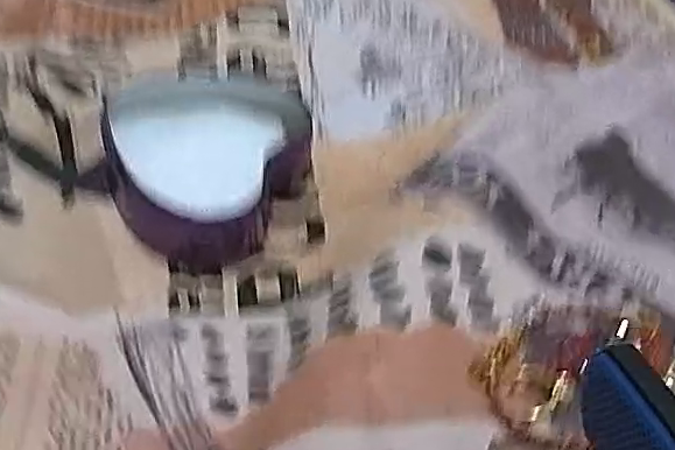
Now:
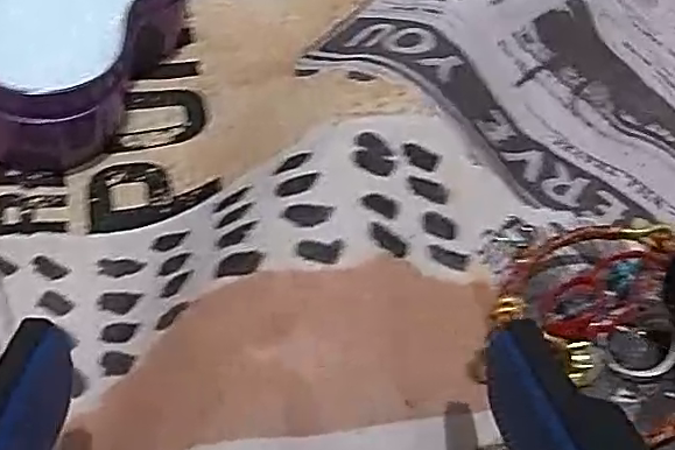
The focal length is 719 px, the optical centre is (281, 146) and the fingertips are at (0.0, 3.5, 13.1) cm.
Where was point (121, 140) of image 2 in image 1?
[261, 245]
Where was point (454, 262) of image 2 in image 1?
[487, 327]
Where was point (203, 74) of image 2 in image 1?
[320, 200]
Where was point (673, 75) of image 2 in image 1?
out of view
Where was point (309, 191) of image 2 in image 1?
[390, 280]
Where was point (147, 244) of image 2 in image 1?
[279, 317]
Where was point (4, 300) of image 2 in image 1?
[179, 353]
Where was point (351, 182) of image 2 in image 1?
[420, 274]
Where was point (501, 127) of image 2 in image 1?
[536, 233]
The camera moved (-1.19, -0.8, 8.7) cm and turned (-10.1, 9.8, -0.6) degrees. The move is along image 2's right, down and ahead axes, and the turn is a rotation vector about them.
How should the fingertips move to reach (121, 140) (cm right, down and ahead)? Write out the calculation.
Match in image 1: (261, 245)
Lens distortion: too large to triangulate
Depth ≈ 22.8 cm
Right of the camera = (x − centre x) × depth ÷ focal length = (121 − 281) × 22.8 ÷ 719 = -5.1 cm
Down from the camera = (y − centre y) × depth ÷ focal length = (140 − 146) × 22.8 ÷ 719 = -0.2 cm
From the fingertips = (right, down, depth) − fingertips = (-5.1, -0.2, 22.8) − (0.0, 3.5, 13.1) = (-5.1, -3.7, 9.7) cm
Would the fingertips close on that exact spot? no
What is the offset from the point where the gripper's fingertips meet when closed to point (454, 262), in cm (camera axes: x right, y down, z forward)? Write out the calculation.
Match in image 1: (487, 327)
Lens distortion: too large to triangulate
Depth ≈ 16.9 cm
Right of the camera ≈ 4.2 cm
Down from the camera ≈ 2.8 cm
From the fingertips = (right, down, depth) − fingertips = (4.2, 2.8, 16.9) − (0.0, 3.5, 13.1) = (4.2, -0.7, 3.8) cm
Would the fingertips close on that exact spot? no
